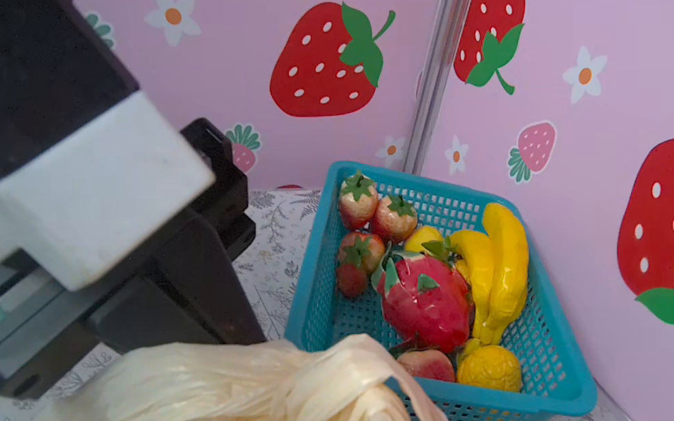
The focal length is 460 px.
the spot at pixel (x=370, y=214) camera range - 580 millimetres
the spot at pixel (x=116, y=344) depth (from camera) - 150 millimetres
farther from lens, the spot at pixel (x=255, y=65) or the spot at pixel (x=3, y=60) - the spot at pixel (x=255, y=65)
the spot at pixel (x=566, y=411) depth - 323 millimetres
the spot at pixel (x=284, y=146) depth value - 794 millimetres
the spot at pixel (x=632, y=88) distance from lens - 489 millimetres
